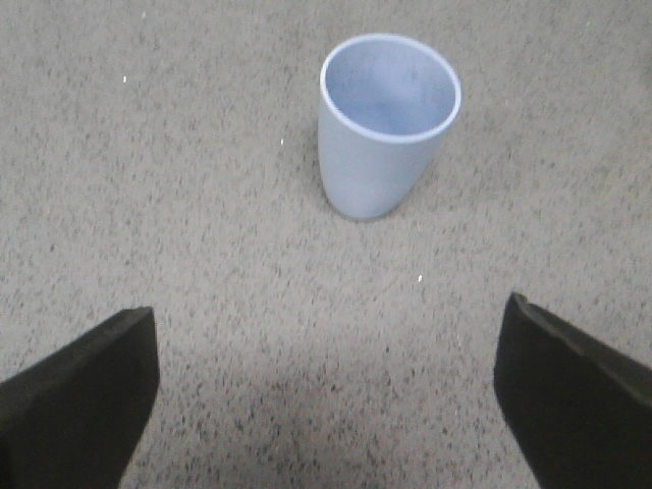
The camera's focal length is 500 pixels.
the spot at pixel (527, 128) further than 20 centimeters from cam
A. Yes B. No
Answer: A.
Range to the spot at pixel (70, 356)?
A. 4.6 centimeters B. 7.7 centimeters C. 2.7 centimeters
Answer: B.
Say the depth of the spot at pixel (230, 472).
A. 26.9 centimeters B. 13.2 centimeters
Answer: A.
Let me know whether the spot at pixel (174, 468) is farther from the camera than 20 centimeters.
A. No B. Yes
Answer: B.
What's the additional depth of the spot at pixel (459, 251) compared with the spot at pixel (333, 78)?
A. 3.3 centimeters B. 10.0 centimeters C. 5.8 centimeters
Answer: C.
